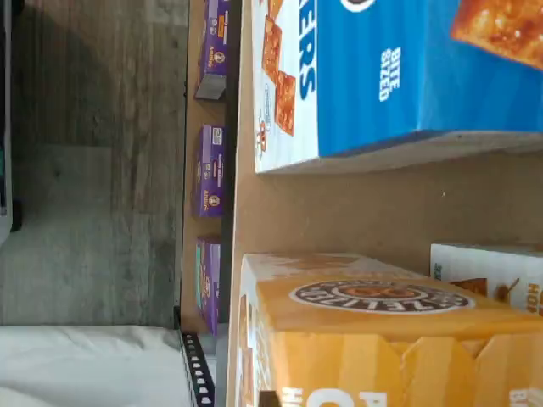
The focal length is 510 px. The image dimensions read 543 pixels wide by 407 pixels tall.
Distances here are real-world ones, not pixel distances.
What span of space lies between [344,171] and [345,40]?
0.499 feet

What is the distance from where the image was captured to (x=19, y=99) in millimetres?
949

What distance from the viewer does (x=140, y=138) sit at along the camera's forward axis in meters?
1.001

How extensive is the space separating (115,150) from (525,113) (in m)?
0.949

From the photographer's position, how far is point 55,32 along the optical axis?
0.963 metres

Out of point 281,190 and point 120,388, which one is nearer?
point 281,190

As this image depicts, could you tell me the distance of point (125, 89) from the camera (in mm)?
993

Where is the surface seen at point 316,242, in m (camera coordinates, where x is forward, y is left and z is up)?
(0.336, -0.025, -0.020)

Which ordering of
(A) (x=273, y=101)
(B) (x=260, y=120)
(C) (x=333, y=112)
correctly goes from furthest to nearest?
(B) (x=260, y=120) > (A) (x=273, y=101) > (C) (x=333, y=112)

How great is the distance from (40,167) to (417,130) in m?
0.964

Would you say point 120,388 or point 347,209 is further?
point 120,388

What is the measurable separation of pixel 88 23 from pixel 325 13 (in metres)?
0.920

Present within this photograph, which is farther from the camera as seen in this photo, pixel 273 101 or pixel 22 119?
pixel 22 119

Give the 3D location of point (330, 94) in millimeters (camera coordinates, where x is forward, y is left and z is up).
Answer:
(183, -19, 42)

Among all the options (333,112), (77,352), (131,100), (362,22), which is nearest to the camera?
(362,22)

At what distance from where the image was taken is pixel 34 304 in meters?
0.958

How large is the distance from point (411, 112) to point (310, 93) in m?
0.084

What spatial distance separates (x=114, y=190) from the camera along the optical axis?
0.990 metres

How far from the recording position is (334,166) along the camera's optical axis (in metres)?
0.260

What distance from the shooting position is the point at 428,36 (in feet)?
0.398

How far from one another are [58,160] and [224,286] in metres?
0.723

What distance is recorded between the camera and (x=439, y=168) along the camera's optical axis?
0.358 m

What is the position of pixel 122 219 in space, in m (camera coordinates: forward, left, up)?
(0.994, 0.303, -0.013)
